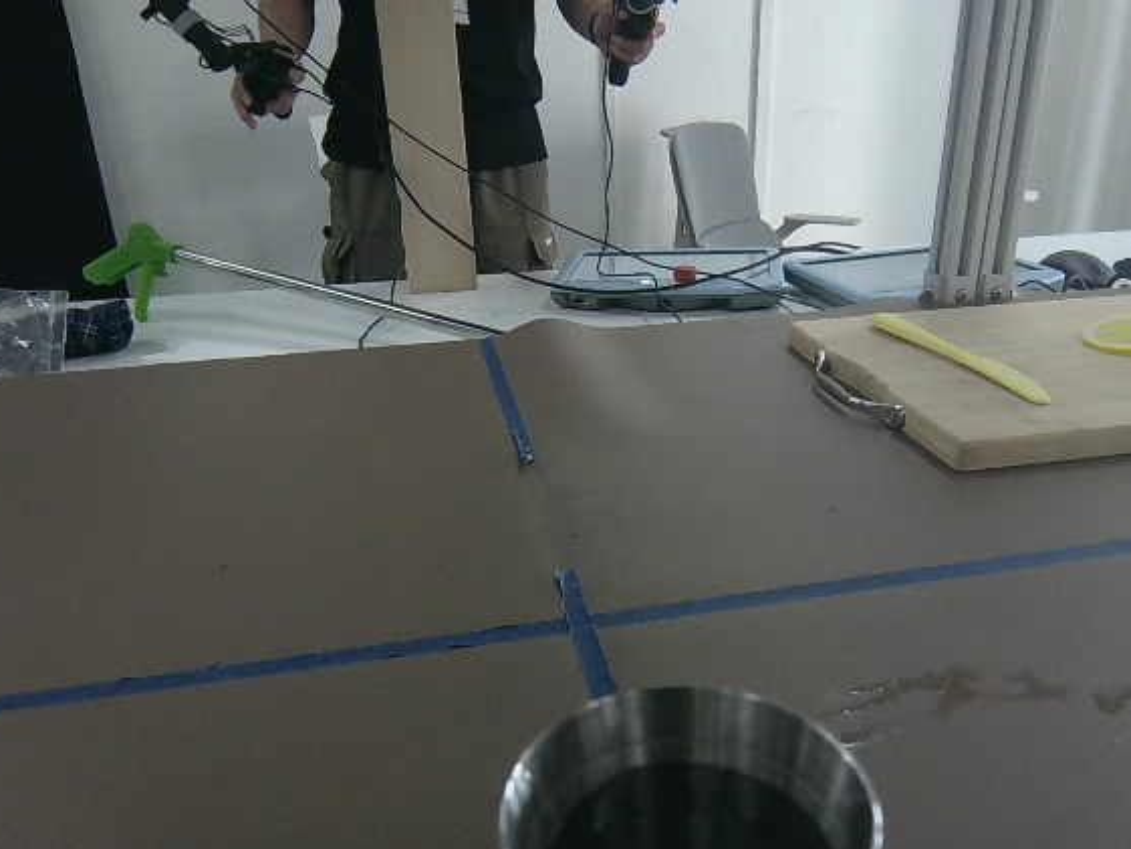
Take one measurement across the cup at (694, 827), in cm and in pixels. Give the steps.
Physical size ≈ 4.8 cm
Edges: (498, 827), (882, 827)
Size in the image = 882 - 498 = 384 px
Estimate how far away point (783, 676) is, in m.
0.334
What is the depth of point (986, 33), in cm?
67.6
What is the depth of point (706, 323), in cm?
73.8
